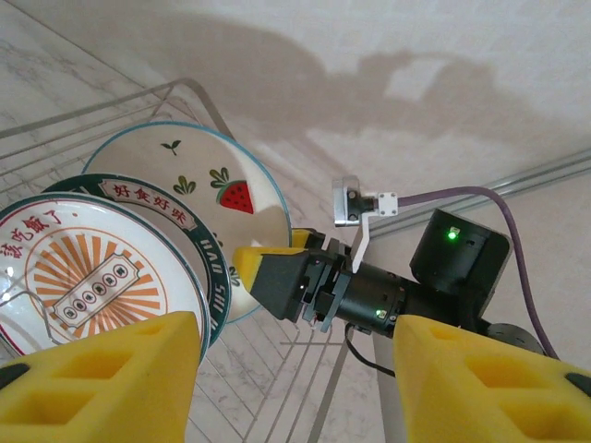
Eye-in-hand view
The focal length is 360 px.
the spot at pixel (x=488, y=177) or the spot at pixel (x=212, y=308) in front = spot at pixel (x=212, y=308)
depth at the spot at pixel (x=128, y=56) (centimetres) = 45.4
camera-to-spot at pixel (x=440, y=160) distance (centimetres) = 67.4
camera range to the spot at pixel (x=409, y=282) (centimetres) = 31.2
